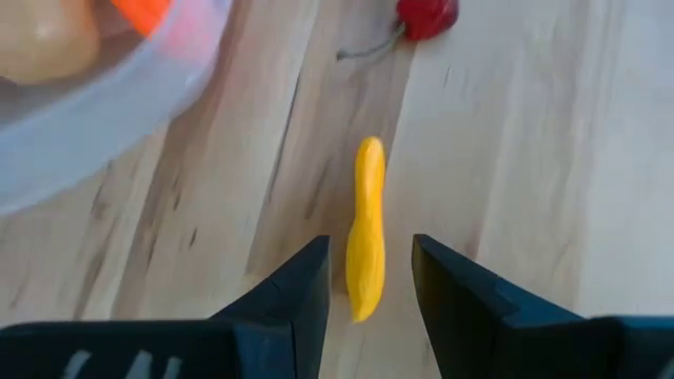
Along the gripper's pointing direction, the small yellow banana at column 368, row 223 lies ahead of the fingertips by 12 mm.
